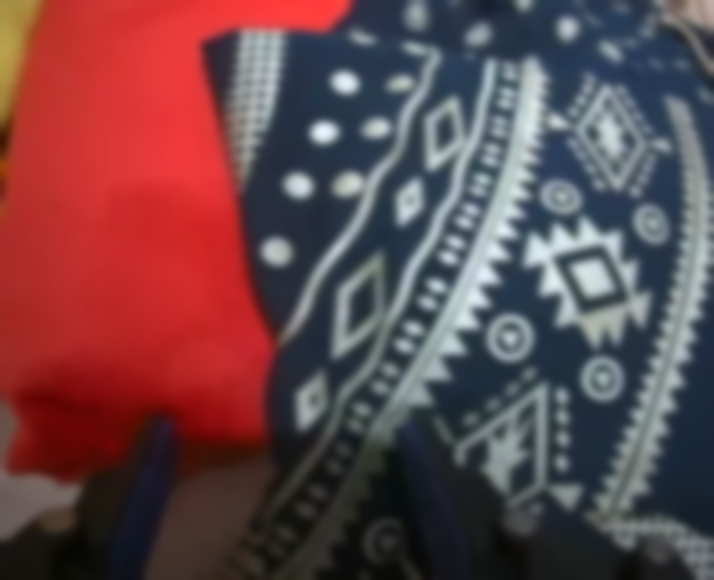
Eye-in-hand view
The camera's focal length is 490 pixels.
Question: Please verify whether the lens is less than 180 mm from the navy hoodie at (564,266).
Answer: yes

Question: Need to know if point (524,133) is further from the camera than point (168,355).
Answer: yes

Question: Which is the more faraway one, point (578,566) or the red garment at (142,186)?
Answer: the red garment at (142,186)

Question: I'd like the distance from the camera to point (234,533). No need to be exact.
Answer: 115 mm

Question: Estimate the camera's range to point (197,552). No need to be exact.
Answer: 111 mm

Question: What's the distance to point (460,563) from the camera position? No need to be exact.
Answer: 71 mm

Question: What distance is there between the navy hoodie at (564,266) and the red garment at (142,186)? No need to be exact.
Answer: 116 mm

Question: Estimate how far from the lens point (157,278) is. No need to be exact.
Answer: 116 mm

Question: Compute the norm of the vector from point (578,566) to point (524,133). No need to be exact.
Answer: 120 mm

